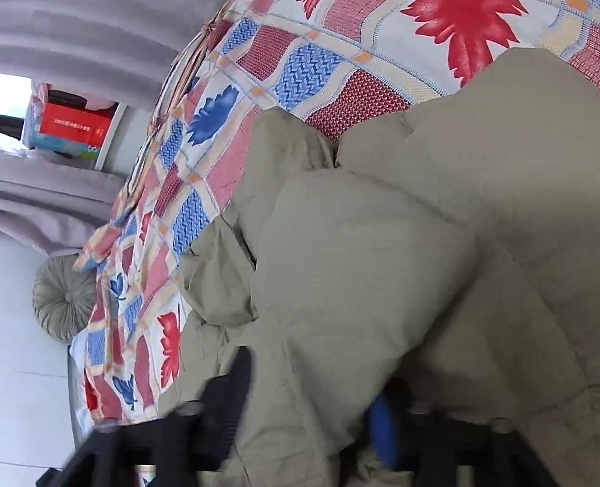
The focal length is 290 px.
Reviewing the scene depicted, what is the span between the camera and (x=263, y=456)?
0.605ft

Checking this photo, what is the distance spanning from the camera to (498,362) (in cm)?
9.0

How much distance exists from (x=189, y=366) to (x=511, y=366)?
32.0 cm

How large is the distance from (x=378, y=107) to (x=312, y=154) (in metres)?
0.089

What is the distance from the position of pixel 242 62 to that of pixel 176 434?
54.0 cm

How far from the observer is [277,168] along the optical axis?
20.4 centimetres

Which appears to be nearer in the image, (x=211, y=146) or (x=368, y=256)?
(x=368, y=256)

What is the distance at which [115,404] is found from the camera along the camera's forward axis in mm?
560

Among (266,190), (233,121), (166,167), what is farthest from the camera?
(166,167)

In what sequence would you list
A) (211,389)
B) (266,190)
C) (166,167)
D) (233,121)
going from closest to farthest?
(211,389) < (266,190) < (233,121) < (166,167)

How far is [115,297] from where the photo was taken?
2.312ft

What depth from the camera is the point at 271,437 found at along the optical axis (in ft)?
0.606

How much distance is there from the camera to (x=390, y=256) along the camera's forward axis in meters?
0.093

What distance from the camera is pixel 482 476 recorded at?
0.048 meters

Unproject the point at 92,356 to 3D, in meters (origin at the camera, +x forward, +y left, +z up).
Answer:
(0.609, 0.592, -0.296)

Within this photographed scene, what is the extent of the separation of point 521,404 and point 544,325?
37 mm

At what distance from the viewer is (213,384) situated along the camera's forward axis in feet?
0.280

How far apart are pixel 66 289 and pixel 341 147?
1.166m

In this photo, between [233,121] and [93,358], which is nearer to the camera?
[233,121]

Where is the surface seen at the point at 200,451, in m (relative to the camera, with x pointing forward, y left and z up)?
(0.058, 0.027, -0.054)

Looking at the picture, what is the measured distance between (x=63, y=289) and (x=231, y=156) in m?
0.988

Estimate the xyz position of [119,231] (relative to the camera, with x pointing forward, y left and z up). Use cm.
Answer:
(74.2, 53.9, 5.2)
